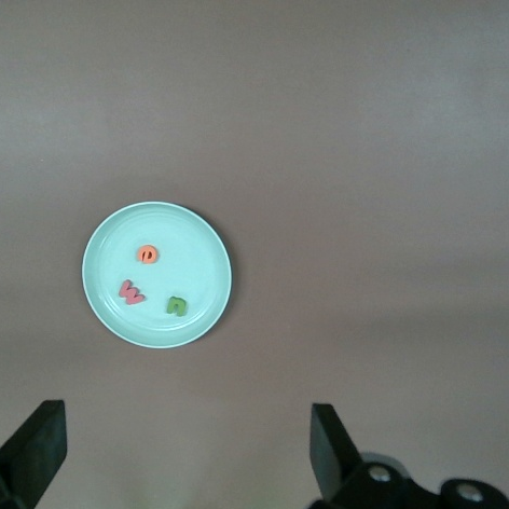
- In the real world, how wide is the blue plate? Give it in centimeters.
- About 20 centimeters.
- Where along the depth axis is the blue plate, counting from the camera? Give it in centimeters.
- Maybe 57 centimeters.
